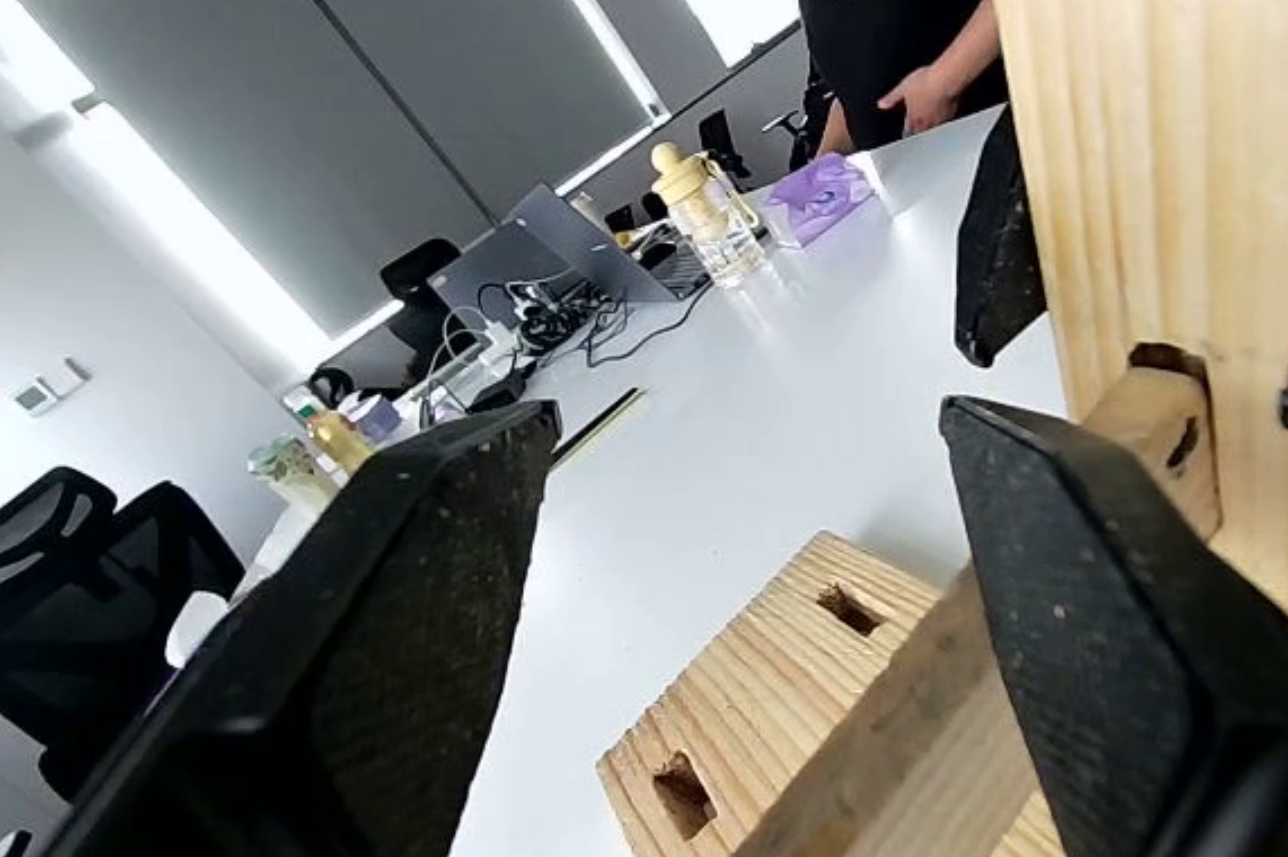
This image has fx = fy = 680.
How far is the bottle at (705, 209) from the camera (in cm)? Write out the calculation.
Physical size: about 8.4 cm
Opposite edges: (678, 229), (733, 190)
Size in pixels = sqrt((733 - 678)^2 + (229 - 190)^2) = 67 px
Depth = focal length * physical size / size in pixels = 680 * 8.4 / 67 = 85.3 cm
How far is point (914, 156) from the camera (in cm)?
85.9
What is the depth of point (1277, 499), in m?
0.107
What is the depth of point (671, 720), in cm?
24.2
